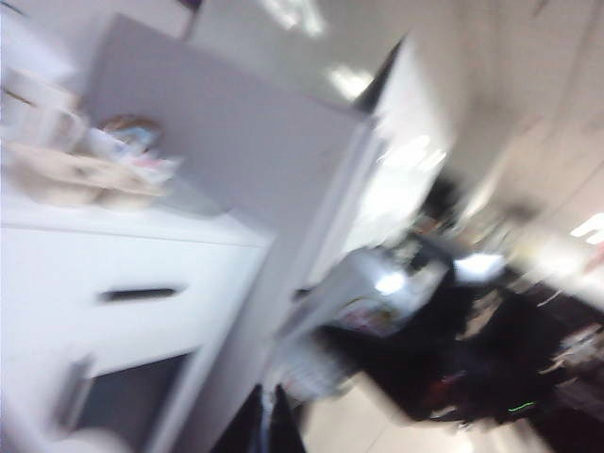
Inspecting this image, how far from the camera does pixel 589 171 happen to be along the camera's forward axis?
3.754 metres

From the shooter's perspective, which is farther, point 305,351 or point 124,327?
point 124,327

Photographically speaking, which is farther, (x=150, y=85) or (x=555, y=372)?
(x=150, y=85)

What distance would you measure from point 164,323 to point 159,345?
56 mm

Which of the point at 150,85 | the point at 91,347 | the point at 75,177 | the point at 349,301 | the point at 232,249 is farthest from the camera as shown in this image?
the point at 150,85

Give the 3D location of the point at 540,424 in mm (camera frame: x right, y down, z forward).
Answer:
(176, 151, 329)

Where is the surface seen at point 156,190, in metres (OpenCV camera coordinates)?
(-0.236, -0.058, 0.660)

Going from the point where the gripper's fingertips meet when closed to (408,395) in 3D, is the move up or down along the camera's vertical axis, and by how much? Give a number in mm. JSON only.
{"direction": "down", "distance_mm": 74}

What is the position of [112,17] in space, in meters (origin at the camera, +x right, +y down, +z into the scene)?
(-0.525, -0.560, 1.146)

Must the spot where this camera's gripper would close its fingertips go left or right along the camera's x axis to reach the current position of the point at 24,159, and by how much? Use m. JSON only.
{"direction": "left", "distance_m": 0.341}

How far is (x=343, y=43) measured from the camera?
78.94 inches

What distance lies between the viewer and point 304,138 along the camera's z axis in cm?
90.7

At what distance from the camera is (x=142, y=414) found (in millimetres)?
894

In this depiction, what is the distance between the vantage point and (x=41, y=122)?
1.962 ft

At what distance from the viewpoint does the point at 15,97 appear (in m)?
0.572

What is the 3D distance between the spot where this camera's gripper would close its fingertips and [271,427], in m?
0.012

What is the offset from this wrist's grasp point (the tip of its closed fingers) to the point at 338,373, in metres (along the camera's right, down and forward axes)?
(0.029, 0.063, 0.203)

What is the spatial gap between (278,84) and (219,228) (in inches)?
14.25

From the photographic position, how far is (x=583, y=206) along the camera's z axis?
379.8cm

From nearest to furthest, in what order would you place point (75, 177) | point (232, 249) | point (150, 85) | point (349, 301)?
point (349, 301) → point (75, 177) → point (232, 249) → point (150, 85)

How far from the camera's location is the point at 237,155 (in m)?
0.991

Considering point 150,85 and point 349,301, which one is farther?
point 150,85

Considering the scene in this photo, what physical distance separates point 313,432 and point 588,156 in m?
3.322

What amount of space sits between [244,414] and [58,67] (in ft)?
2.382

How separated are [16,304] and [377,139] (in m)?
0.653

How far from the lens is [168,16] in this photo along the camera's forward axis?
1.280 meters

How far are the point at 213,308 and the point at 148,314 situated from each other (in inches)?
6.96
